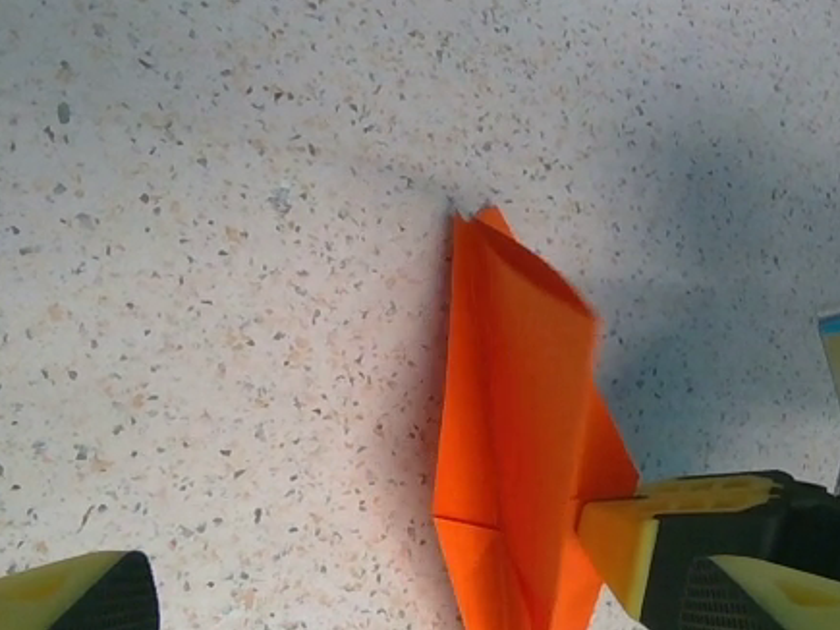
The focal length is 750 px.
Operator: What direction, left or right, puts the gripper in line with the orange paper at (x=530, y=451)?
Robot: Right
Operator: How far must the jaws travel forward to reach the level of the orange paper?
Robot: Approx. 12.3 centimetres
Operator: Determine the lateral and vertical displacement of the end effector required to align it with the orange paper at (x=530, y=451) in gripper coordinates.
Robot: 3.5 centimetres to the right, then 7.1 centimetres down
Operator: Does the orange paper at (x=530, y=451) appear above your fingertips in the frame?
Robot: Yes
